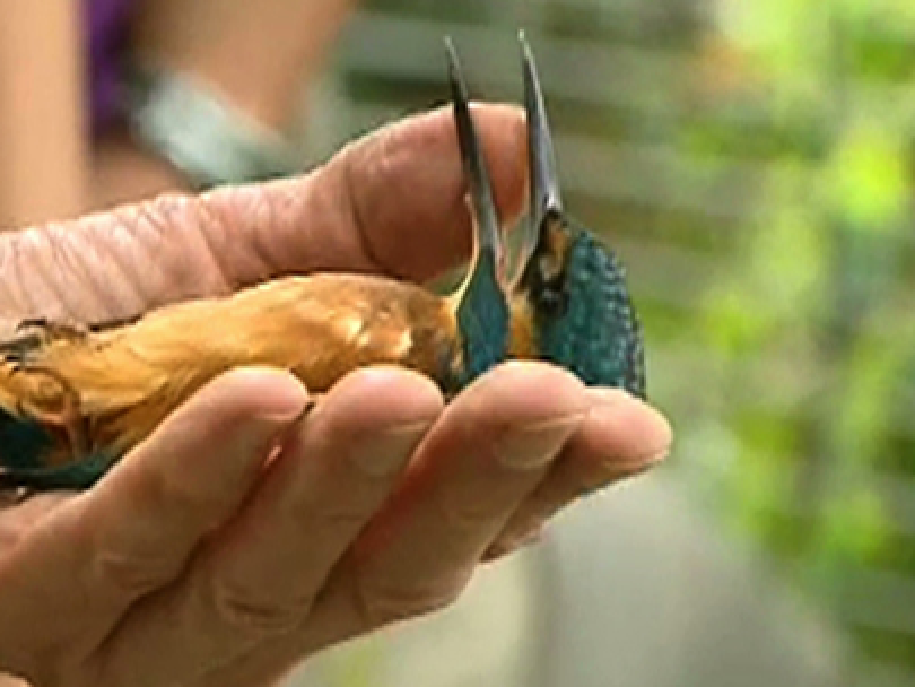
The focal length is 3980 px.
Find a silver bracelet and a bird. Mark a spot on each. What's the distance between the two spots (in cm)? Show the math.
Silver bracelet: pixel (202, 129), depth ≈ 107.4 cm
Bird: pixel (297, 331), depth ≈ 73.3 cm
Offset in the image plane ≈ 6.1 cm
Depth offset = 107.4 - 73.3 = 34.1 cm
Distance = sqrt(offset in the image plane^2 + depth offset^2) = sqrt(6.1^2 + 34.1^2) = 34.6 cm
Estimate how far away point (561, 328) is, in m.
0.716
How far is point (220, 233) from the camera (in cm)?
82.8
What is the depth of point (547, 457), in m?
0.652
